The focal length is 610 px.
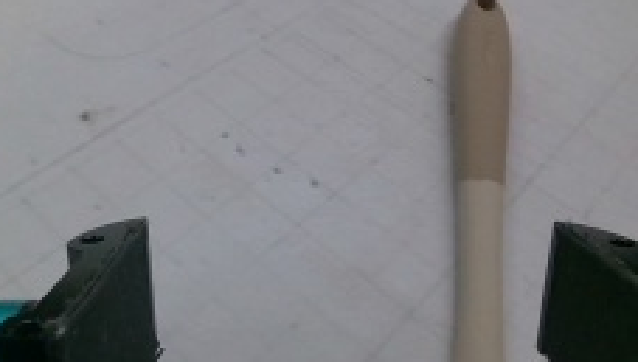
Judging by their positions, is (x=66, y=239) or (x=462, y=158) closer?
(x=66, y=239)

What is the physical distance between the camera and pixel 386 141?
0.240 meters

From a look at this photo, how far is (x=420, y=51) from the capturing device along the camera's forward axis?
0.919ft

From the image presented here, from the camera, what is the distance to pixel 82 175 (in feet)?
0.689

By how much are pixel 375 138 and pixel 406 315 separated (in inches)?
3.02

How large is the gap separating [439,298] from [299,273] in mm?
46

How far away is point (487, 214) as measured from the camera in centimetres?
21.9

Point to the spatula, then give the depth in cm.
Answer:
[482, 262], 20.7 cm

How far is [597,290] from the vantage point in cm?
9.0

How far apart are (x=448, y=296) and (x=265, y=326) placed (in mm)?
61

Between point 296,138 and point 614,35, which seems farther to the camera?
point 614,35

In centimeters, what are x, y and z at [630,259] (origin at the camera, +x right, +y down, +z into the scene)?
(4.5, 1.1, 8.9)

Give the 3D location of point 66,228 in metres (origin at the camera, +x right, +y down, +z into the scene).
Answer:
(-0.083, 0.016, 0.195)

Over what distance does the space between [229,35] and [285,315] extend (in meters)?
0.139

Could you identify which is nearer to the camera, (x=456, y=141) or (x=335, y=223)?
(x=335, y=223)

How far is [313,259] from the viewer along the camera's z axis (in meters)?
0.200

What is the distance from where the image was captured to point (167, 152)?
0.728 feet

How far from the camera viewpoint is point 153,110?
0.770ft
